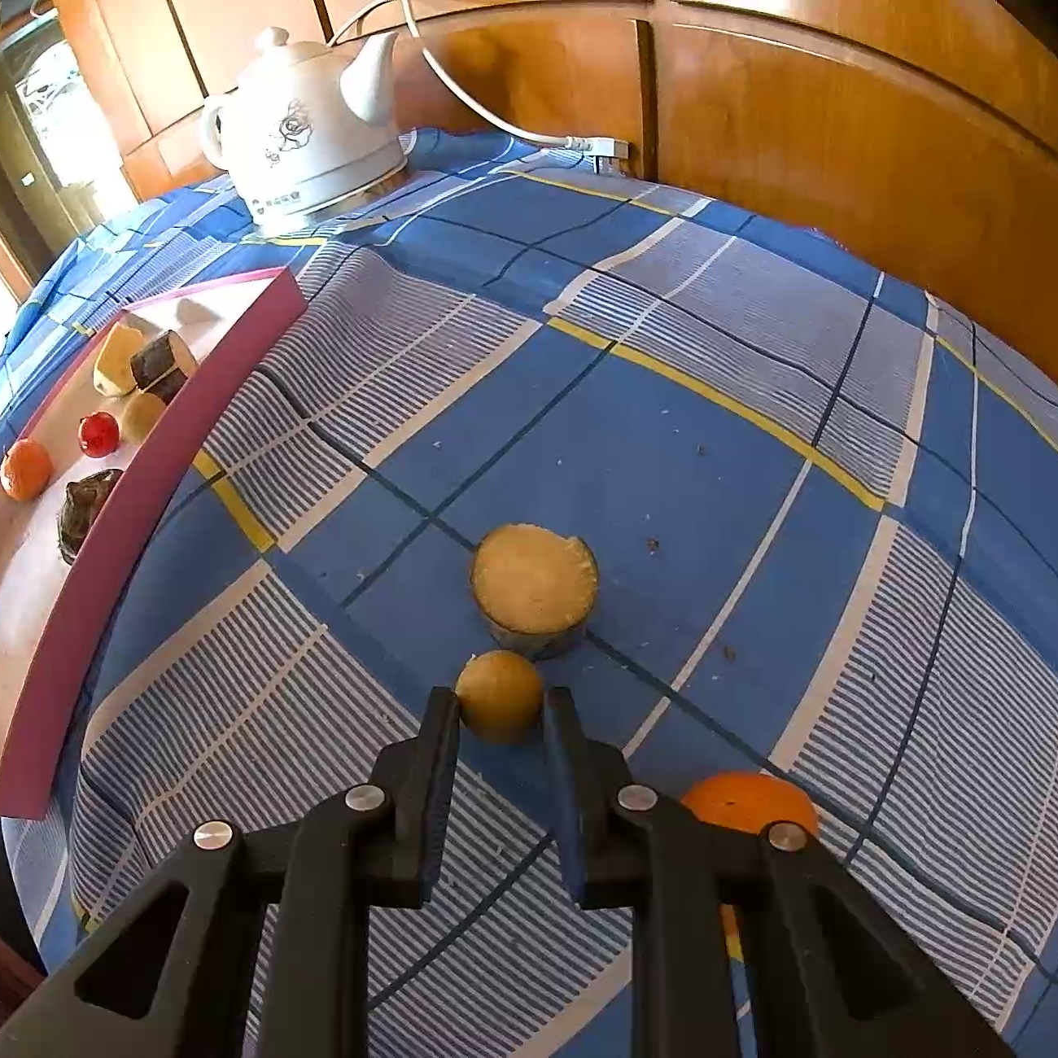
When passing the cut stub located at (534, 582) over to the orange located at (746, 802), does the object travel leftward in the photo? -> No.
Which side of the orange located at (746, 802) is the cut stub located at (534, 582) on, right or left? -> Left.
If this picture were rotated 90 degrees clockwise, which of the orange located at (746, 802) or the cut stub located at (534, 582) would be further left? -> The orange.
